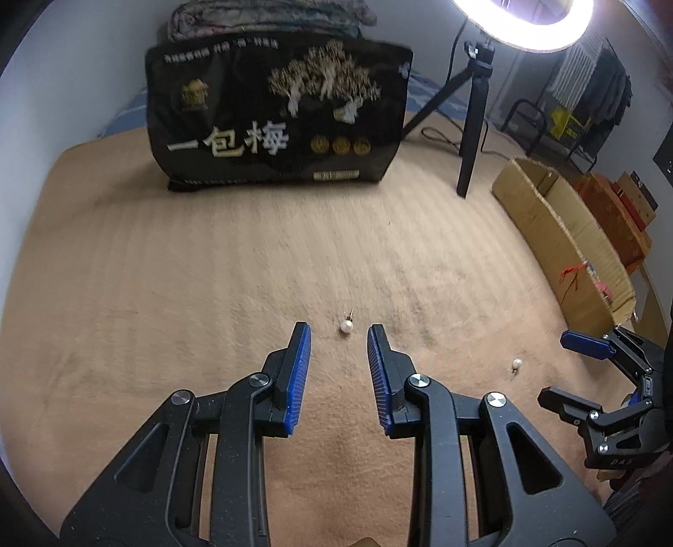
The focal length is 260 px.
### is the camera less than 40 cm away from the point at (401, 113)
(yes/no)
yes

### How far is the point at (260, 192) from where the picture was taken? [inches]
It's roughly 9.1 in from the lens.

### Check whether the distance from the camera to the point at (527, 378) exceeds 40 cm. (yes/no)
no

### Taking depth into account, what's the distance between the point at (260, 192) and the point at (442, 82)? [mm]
Around 1832 mm.

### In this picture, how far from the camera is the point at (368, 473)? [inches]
Estimated at 4.7 in.

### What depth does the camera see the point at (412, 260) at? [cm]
21.7 cm.

